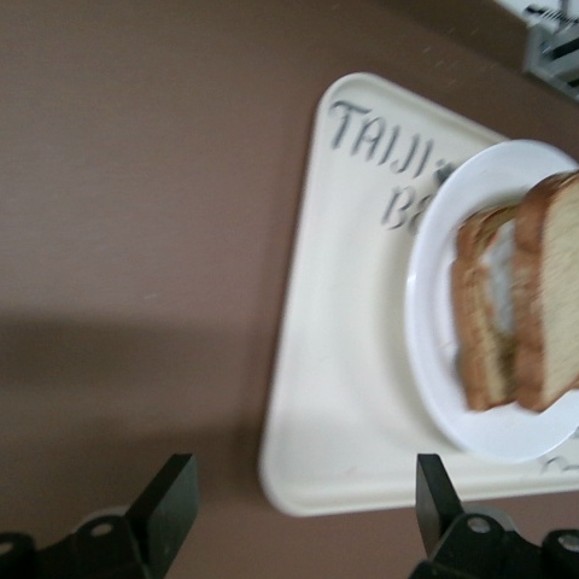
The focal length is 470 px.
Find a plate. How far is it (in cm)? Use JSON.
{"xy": [509, 433], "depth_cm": 36.1}
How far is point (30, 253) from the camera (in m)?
0.208
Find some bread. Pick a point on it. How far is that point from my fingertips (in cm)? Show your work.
Where the fingertips would meet: at (306, 471), depth ≈ 16.4 cm
Bread: at (563, 288), depth ≈ 28.9 cm
Forward = object depth − fingertip depth = 28.9 − 16.4 = 12.5 cm
Right of the fingertips ≈ 15.2 cm
Down from the fingertips ≈ -6.6 cm
Distance = √(forward² + right² + down²) = √(12.5² + 15.2² + (-6.6)²) = 20.8 cm
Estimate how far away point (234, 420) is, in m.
0.257
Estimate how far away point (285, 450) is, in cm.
27.0
